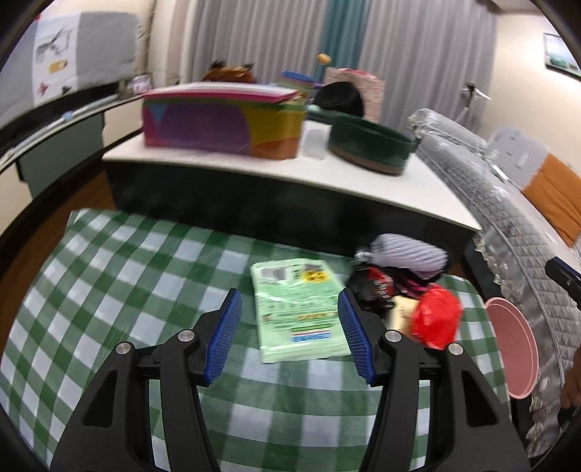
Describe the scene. A robot gripper reaches over a checked surface with a flat green item and a small pile of crumpled things on it. Behind that is a raised white surface holding a colourful box and a dark green container. Curtains hang in the background, and a grey patterned cover with cushions is on the right.
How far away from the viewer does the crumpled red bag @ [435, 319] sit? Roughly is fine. 17 centimetres
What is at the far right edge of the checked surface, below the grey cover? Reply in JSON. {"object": "pink round container"}
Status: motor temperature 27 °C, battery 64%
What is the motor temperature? The motor temperature is 27 °C.
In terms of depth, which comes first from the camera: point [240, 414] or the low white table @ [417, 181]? Point [240, 414]
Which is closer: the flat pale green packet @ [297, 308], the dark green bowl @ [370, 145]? The flat pale green packet
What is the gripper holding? The gripper isn't holding anything; its jaws are open and empty.
